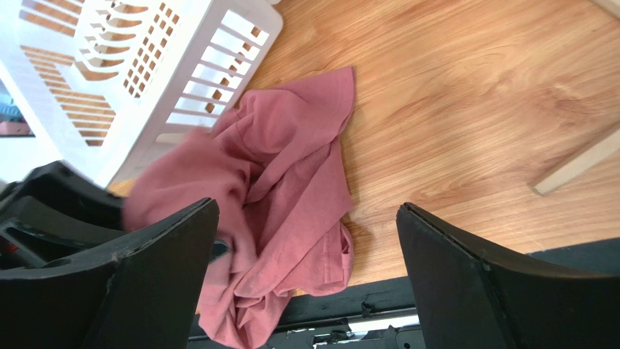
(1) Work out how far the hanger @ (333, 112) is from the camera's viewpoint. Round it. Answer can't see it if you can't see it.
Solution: can't see it
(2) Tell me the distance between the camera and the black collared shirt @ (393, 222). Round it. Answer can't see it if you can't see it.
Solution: can't see it
